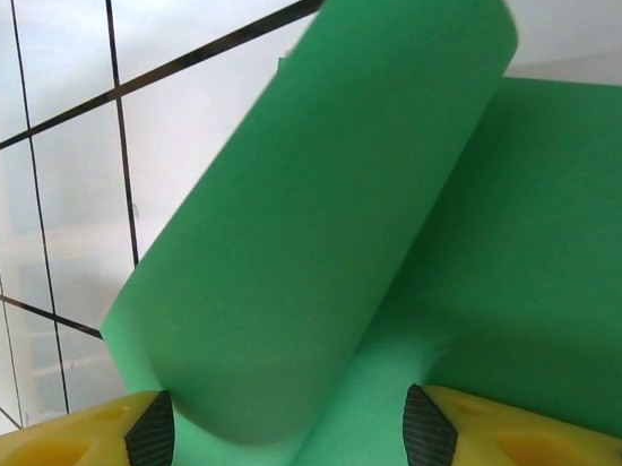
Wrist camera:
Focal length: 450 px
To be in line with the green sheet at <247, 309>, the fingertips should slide 0.8 cm to the left.
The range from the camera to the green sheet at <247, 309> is 7.9 cm.
